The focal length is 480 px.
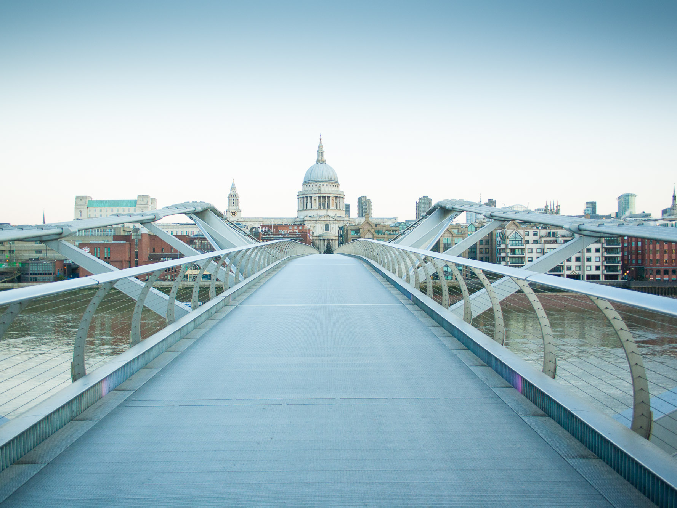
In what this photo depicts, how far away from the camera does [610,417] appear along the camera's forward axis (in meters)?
3.03

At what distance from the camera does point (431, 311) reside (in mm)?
7216

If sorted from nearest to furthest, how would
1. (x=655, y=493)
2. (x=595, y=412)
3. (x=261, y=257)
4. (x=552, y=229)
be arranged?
(x=655, y=493) < (x=595, y=412) < (x=261, y=257) < (x=552, y=229)

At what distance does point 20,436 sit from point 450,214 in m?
22.0

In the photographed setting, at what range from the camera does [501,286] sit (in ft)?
27.1

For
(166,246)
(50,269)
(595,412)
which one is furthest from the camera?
(166,246)

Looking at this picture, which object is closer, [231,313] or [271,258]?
[231,313]

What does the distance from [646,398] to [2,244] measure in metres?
32.7

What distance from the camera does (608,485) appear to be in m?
2.55

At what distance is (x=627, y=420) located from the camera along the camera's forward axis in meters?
3.38

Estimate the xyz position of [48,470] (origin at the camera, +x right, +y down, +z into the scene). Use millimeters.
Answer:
(-1633, 1216, 2695)

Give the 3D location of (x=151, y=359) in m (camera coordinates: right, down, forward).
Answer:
(-1.87, 1.05, 4.78)

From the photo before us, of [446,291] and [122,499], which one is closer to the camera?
[122,499]

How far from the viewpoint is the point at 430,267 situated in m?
7.77

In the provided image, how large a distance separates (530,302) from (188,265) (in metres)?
4.60

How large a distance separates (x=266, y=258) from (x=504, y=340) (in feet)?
42.0

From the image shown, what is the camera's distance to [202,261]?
287 inches

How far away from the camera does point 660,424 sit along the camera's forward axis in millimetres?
3230

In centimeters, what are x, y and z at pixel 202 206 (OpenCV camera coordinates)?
(-541, -190, 1918)

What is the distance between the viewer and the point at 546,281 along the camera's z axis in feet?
11.7

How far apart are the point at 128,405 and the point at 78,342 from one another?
60cm

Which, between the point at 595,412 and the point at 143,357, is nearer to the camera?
the point at 595,412

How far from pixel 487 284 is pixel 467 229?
7119 centimetres
